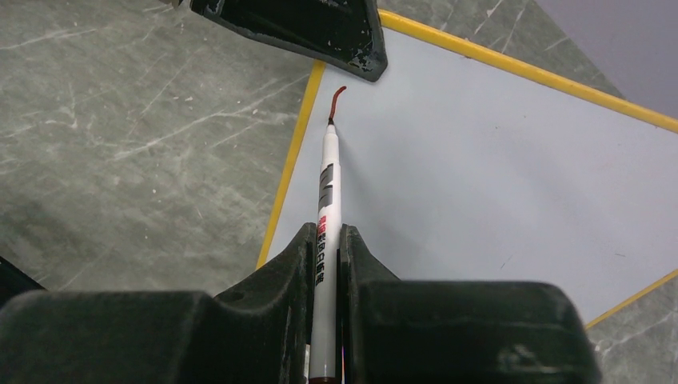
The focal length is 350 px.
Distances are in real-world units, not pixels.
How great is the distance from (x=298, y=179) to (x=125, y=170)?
209mm

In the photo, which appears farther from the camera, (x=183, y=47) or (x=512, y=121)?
(x=183, y=47)

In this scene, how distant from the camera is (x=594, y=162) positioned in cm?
22.7

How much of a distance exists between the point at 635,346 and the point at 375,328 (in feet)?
2.141

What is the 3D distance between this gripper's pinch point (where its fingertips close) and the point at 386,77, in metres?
0.091

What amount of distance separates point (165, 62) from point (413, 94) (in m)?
0.294

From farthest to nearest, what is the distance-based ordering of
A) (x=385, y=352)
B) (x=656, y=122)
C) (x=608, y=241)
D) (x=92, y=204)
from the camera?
(x=92, y=204) > (x=608, y=241) > (x=656, y=122) > (x=385, y=352)

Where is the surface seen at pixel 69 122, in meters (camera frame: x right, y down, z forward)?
(-0.261, -0.065, 0.325)

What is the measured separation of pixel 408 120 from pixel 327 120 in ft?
0.156

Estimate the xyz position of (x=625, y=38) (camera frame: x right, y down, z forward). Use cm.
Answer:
(42.6, -23.2, 52.2)

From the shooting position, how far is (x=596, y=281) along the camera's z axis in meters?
0.316

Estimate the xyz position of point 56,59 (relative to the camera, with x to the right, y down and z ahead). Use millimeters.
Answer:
(-279, -126, 331)

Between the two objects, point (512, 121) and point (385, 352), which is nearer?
point (385, 352)

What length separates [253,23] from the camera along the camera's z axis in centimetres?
14.0

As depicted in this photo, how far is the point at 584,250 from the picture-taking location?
287 mm

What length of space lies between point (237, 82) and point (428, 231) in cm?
26.3

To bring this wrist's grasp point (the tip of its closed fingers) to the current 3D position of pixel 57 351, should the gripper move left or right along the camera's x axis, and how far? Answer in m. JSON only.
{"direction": "left", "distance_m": 0.020}

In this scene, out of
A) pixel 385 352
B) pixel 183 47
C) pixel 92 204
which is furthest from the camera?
pixel 183 47

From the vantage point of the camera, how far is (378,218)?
0.254 m

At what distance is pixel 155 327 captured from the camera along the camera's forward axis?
32 mm

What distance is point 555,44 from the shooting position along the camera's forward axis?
0.551 m

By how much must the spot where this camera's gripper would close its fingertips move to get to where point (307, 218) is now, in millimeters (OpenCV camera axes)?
(-22, 2, 103)

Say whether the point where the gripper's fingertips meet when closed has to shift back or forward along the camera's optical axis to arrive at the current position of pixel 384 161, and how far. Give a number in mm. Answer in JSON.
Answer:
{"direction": "forward", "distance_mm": 73}

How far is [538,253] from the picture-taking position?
0.287m

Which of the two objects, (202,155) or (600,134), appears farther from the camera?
(202,155)

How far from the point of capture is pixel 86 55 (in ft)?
1.112

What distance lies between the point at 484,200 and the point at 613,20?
0.480 meters
